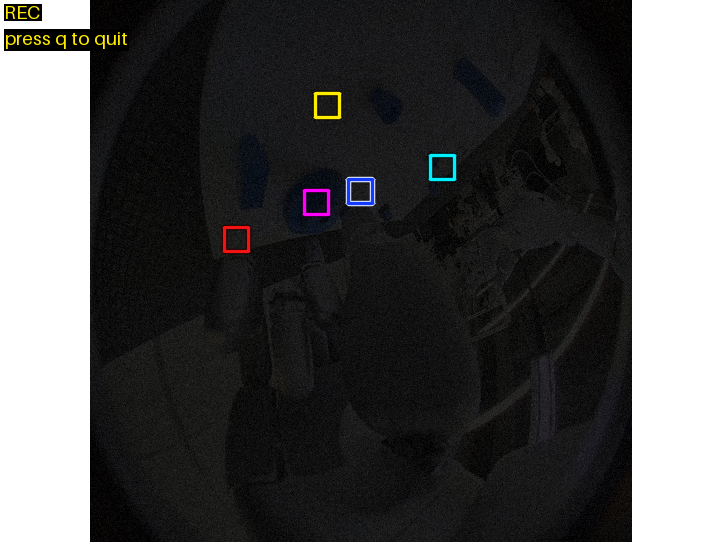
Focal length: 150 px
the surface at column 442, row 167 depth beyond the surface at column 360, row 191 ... 0.068 m
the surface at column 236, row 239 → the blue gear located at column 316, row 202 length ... 0.076 m
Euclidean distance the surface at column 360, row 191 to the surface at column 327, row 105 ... 0.106 m
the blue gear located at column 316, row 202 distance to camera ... 0.114 m
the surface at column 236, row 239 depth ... 0.107 m
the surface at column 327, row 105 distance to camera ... 0.066 m
